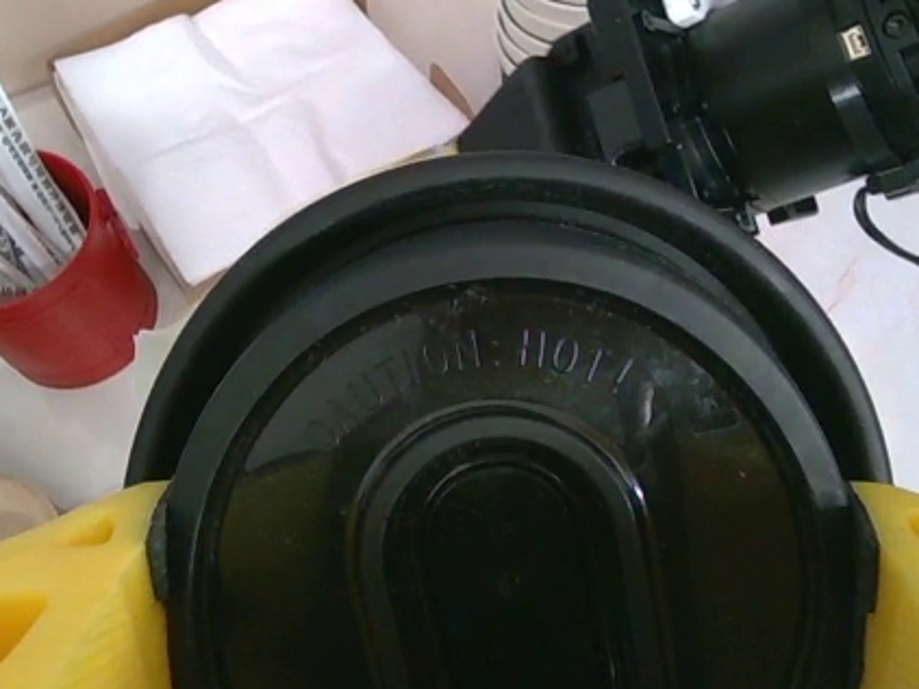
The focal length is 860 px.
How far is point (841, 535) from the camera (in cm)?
8.6
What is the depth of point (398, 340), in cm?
8.5
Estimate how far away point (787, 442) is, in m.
0.08
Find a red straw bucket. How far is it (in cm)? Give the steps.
Pixel: (70, 331)
Edges: (1, 355), (119, 219)
Size in pixels = √((119 − 1)² + (355 − 219)²) = 180 px
Actual size ≈ 9.6 cm
Depth = focal length × actual size ÷ size in pixels = 860 × 9.6 ÷ 180 = 45.9 cm
